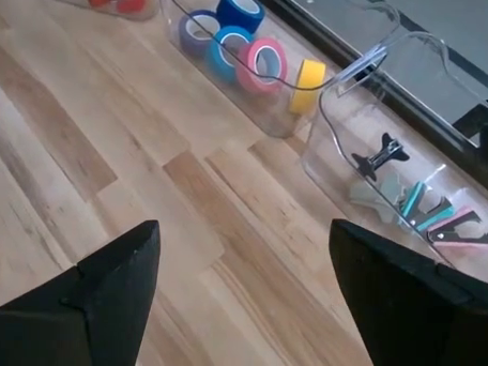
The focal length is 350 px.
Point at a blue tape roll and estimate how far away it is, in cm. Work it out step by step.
Location: (240, 12)
Endpoints: (218, 4), (263, 16)
Span in pixels = √((263 - 218)² + (16 - 4)²) = 47 px
Physical span ≈ 6.0 cm
Distance = focal length × physical span / span in pixels = 350 × 6.0 / 47 = 44.7 cm
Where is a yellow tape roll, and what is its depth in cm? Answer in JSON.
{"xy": [311, 72], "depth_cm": 38.2}
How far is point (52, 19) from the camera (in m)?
0.482
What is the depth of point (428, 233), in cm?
36.7
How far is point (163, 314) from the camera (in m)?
0.332
